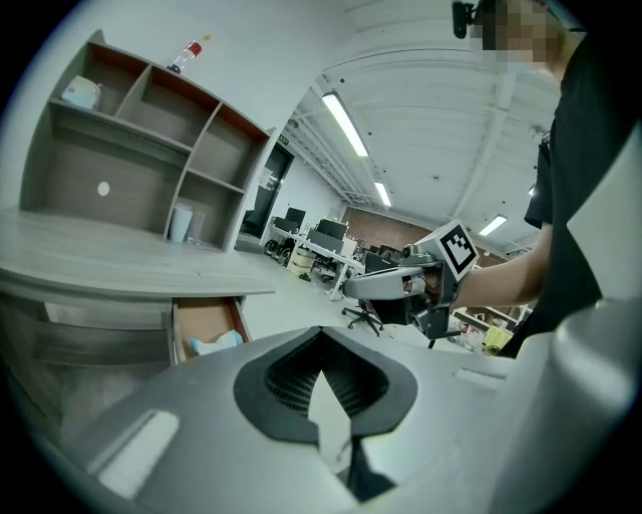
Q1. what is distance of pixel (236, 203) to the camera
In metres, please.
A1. 0.61 metres

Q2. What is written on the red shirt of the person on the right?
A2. The person's shirt is actually black, not red, and no writing can be seen on it.

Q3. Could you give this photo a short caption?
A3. A fisheye view from a gripper shows a desk with shelves on the left and a person holding a device with a square black-and-white marker on the right.

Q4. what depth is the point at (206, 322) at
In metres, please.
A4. 0.36 metres

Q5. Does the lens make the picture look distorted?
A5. Yes, it has a curved fisheye look with dark corners.

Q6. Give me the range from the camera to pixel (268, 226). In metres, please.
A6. 3.73 metres

